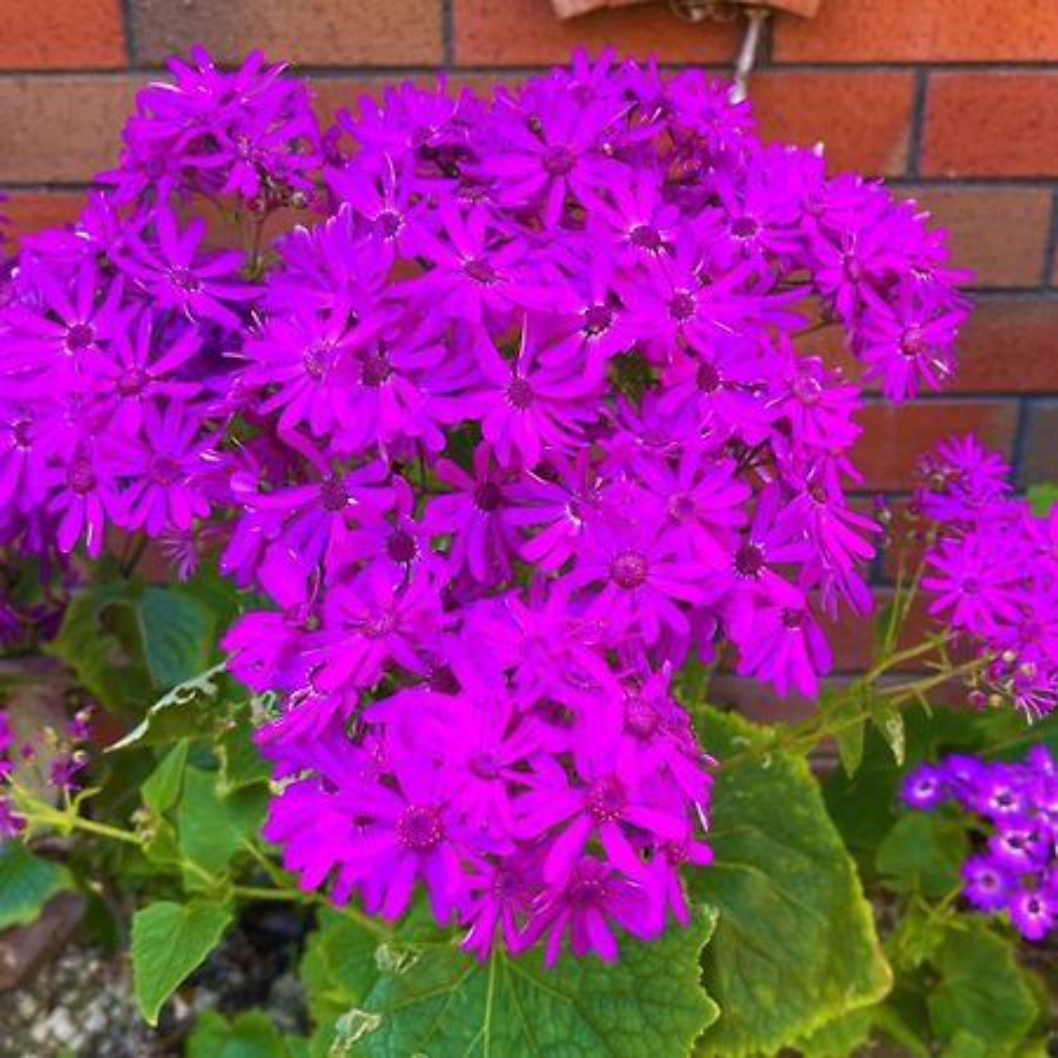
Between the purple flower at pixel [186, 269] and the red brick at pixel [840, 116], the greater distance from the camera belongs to the red brick.
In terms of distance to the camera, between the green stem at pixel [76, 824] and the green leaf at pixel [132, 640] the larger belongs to the green leaf.
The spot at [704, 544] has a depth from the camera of 3.5 ft.
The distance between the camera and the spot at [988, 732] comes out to 5.2 ft.
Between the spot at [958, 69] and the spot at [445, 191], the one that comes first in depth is the spot at [445, 191].
